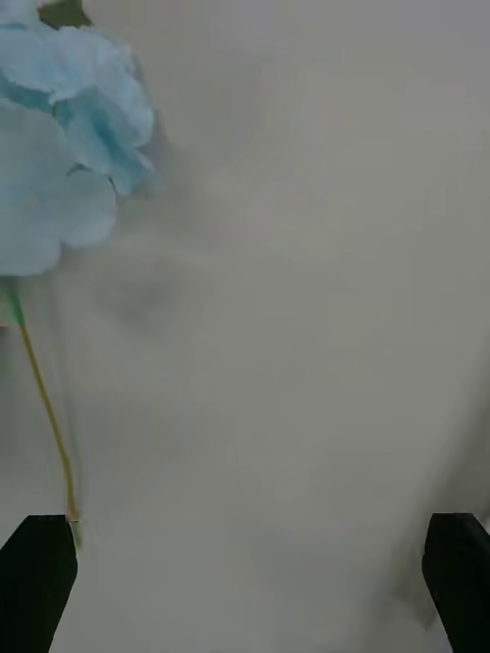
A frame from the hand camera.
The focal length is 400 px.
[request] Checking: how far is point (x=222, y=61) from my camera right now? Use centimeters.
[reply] About 21.0 cm.
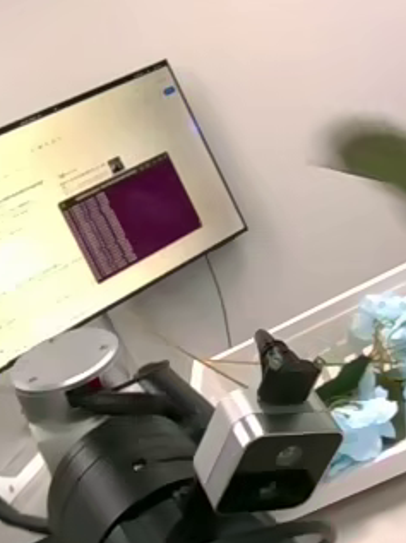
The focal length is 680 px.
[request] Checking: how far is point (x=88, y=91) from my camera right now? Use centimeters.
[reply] About 214.6 cm.
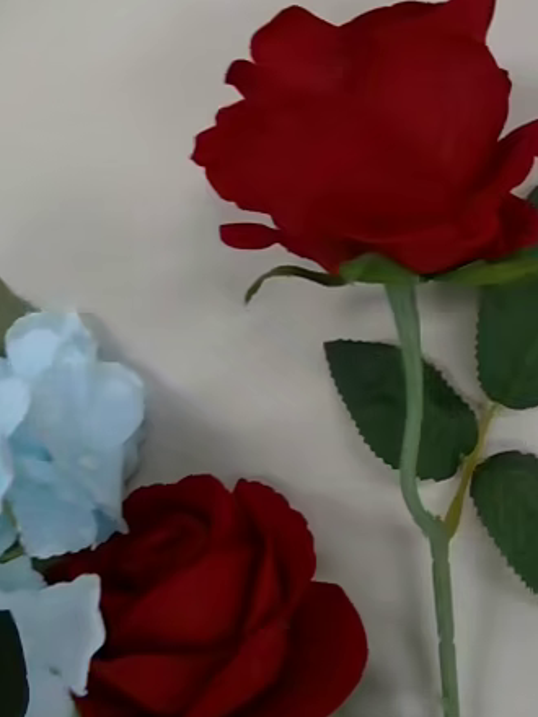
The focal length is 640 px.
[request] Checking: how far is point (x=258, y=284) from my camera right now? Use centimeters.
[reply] About 21.3 cm.
